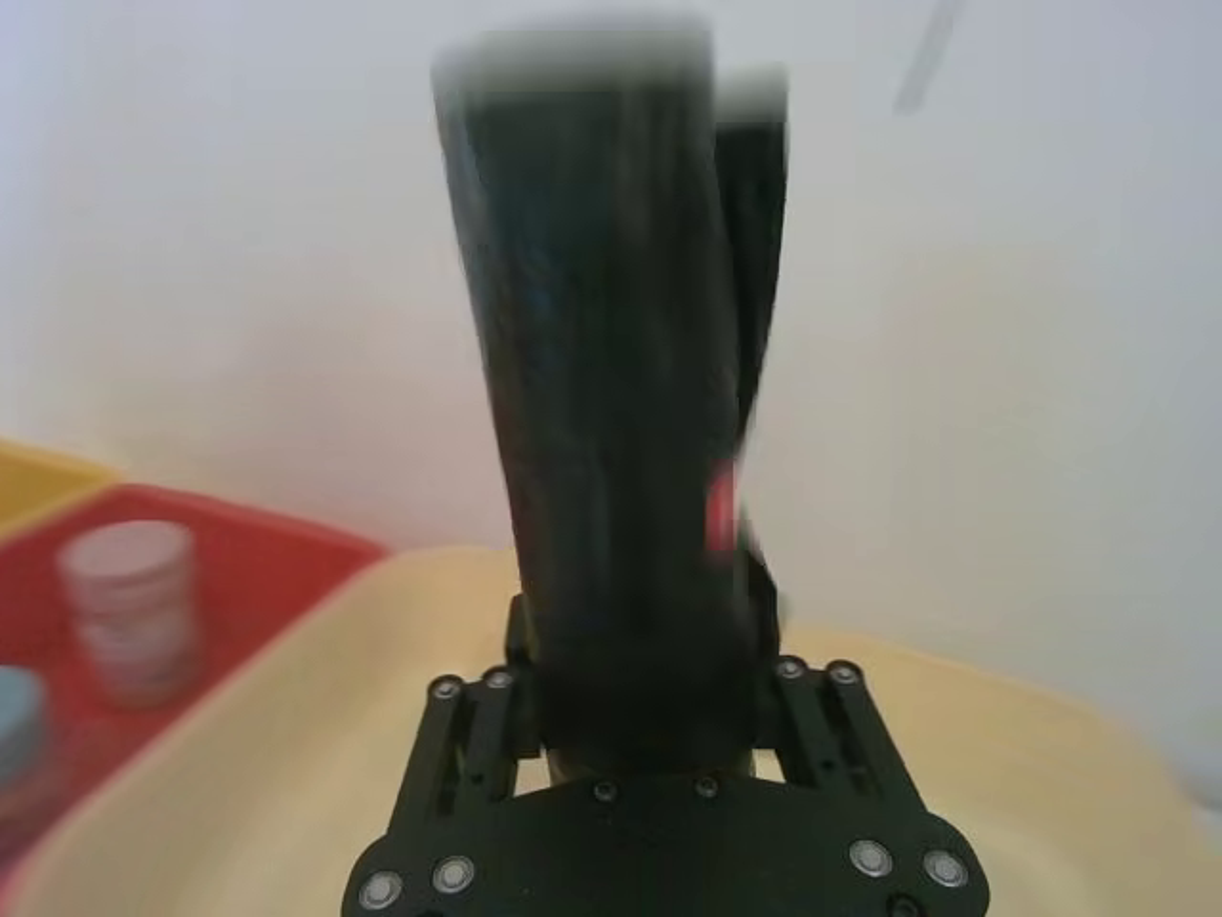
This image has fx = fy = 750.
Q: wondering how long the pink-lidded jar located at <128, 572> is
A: around 3.5 in
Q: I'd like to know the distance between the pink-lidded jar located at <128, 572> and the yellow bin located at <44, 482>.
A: around 6.8 in
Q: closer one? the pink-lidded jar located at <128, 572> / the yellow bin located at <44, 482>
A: the pink-lidded jar
